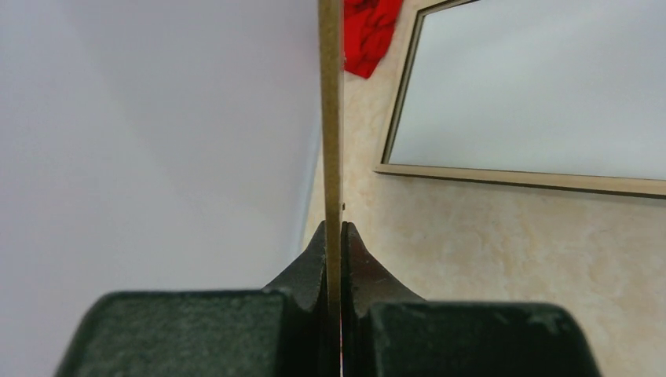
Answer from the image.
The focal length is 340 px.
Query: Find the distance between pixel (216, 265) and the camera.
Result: 64.7 centimeters
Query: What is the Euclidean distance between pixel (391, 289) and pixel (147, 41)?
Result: 65.8 centimeters
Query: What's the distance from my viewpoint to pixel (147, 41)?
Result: 57.3 centimeters
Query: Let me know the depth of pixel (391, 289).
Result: 8.1 centimeters
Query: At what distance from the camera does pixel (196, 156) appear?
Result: 62.7 centimeters
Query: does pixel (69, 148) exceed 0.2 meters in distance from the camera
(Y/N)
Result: Y
